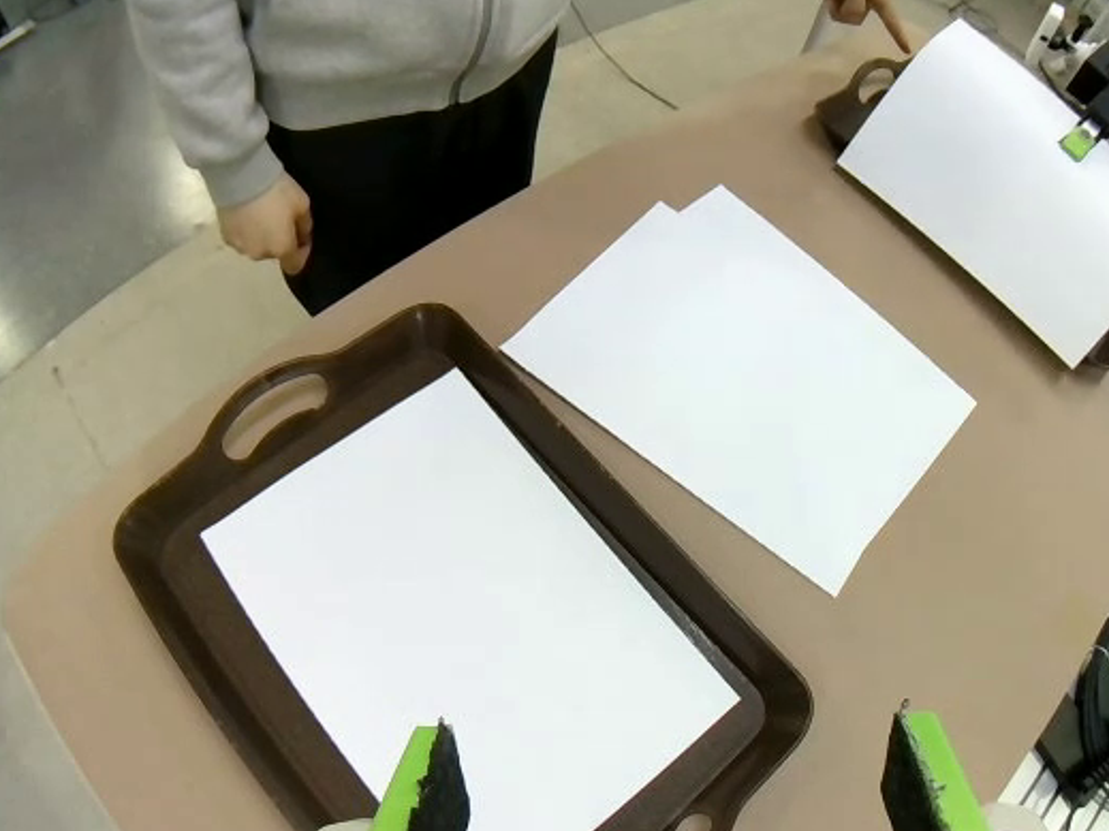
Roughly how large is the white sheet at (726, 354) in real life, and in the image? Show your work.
Real span ≈ 30.2 cm
Edge pixels: (598, 259), (909, 490)
Span in pixels = sqrt((909 - 598)^2 + (490 - 259)^2) = 387 px
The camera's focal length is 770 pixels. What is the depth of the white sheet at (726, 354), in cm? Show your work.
Depth = focal length * real span / span in pixels = 770 * 30.2 / 387 = 60.1 cm
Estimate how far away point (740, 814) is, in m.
0.453
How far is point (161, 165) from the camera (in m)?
1.593
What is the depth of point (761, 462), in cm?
55.0
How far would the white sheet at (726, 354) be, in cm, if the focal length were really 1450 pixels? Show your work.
Depth = focal length * real span / span in pixels = 1450 * 30.2 / 387 = 113.2 cm
